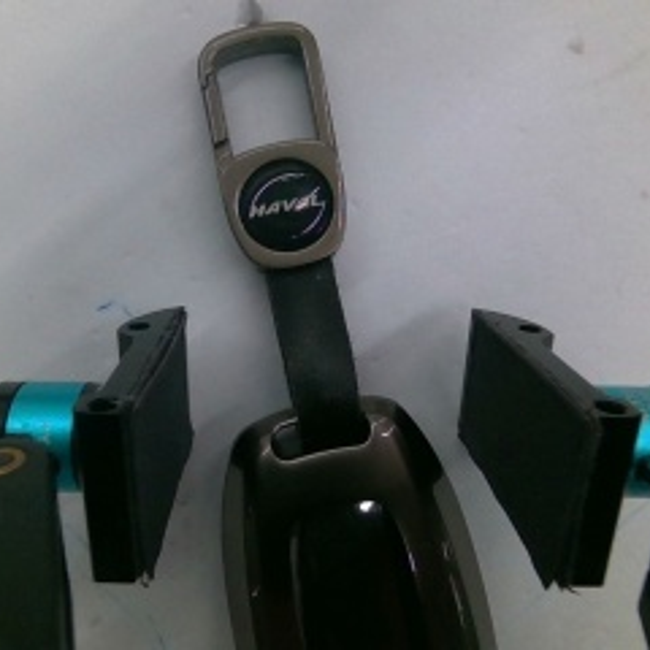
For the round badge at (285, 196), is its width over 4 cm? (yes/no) no
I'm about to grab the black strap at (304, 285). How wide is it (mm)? The breadth of the black strap at (304, 285) is about 11 mm.
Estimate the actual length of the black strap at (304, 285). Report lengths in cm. The longest side of the black strap at (304, 285) is approximately 2.9 cm.
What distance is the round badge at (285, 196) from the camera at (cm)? The round badge at (285, 196) appears at a camera distance of 9.7 cm.
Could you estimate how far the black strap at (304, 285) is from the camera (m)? The black strap at (304, 285) appears at a camera distance of 0.097 m.
